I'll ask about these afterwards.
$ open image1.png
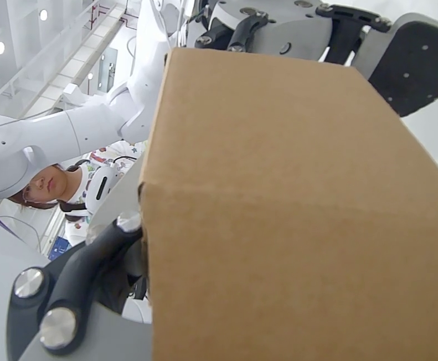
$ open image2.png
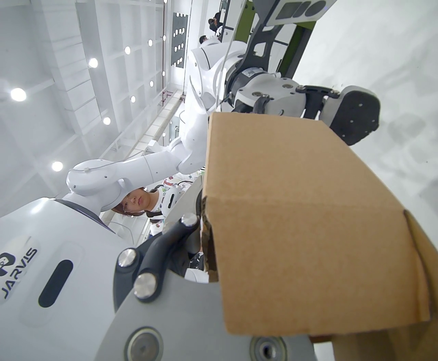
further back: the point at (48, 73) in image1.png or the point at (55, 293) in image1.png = point at (48, 73) in image1.png
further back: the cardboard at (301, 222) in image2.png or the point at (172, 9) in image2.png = point at (172, 9) in image2.png
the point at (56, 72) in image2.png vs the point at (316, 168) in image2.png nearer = point at (316, 168) in image2.png
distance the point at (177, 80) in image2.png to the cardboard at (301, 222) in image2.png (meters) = 7.503
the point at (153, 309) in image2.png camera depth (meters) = 0.050
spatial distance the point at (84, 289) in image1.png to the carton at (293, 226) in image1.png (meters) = 0.051
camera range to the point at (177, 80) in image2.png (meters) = 6.404
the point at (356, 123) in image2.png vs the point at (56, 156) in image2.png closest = point at (356, 123) in image2.png
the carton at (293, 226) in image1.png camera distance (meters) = 0.060
